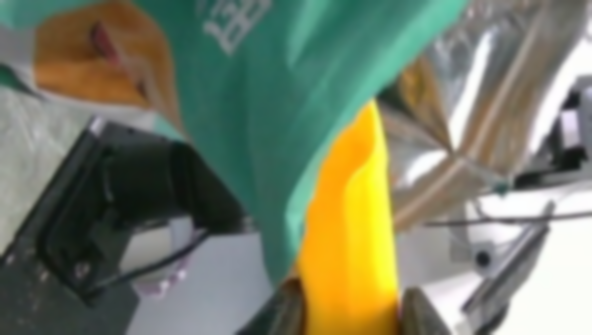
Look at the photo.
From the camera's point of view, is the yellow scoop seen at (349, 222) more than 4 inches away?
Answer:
yes
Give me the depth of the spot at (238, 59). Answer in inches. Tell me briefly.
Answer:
Close to 5.6 inches.
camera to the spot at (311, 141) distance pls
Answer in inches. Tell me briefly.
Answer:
5.0 inches from the camera.
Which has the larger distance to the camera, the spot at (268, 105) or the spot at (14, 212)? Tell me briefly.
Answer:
I think the spot at (14, 212).
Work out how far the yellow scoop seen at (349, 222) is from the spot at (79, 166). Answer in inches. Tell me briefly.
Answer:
Roughly 14.9 inches.
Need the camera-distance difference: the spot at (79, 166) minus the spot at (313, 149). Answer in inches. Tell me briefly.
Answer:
The spot at (79, 166) sits 13.7 inches further back.
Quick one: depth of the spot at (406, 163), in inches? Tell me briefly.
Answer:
About 7.4 inches.
